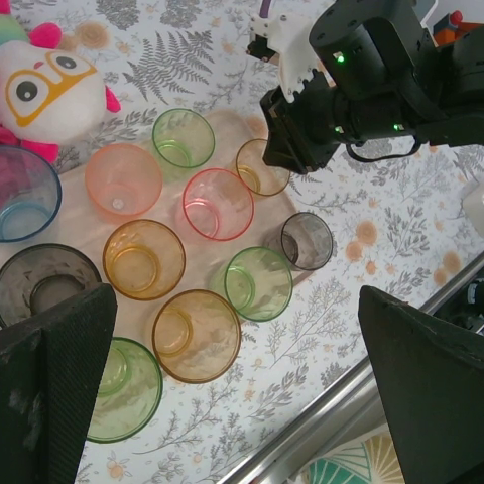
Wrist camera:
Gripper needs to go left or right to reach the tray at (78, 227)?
Measured against the claw, the tray lies left.
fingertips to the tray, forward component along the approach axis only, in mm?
Depth-wise, along the approach, the tray lies in front of the fingers by 231 millimetres.
